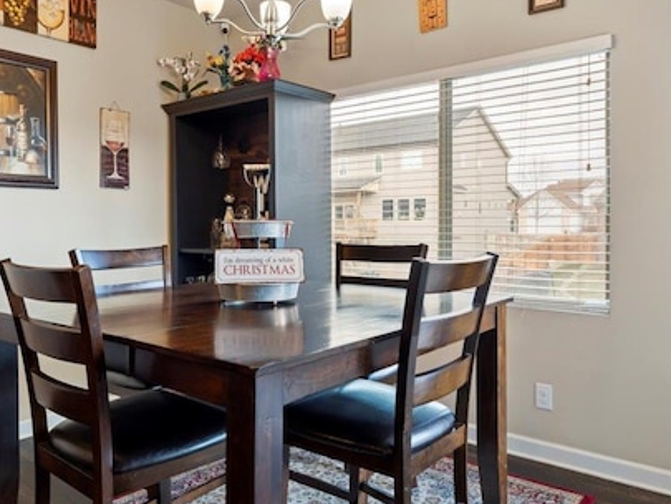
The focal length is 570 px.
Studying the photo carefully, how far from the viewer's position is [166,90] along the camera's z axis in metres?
3.58

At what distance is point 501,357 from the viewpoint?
2005mm

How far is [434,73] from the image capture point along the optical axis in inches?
116

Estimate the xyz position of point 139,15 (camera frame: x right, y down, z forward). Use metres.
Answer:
(-1.21, -1.46, 3.41)

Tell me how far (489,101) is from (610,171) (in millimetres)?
662

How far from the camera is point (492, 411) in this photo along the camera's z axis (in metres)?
2.02

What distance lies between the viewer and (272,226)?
1777 millimetres

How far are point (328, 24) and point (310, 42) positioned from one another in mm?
1509

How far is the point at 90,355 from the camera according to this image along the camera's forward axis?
126 centimetres

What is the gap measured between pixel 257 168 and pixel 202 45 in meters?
1.10

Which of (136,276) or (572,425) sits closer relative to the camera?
(572,425)

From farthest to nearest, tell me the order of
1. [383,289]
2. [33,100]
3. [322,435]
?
1. [33,100]
2. [383,289]
3. [322,435]

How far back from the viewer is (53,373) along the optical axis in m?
3.13

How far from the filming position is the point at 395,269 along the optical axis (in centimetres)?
321

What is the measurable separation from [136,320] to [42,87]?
204 centimetres

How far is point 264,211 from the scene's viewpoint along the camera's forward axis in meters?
3.40

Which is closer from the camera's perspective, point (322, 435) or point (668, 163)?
point (322, 435)

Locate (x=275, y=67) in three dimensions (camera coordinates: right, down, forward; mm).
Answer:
(-327, -1006, 3055)

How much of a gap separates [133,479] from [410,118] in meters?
2.32

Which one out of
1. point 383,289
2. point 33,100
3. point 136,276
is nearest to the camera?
point 383,289

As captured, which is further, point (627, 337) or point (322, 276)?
point (322, 276)

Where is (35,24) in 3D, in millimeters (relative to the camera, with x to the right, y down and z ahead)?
(-1593, -1210, 2911)

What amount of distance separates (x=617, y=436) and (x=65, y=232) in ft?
9.55
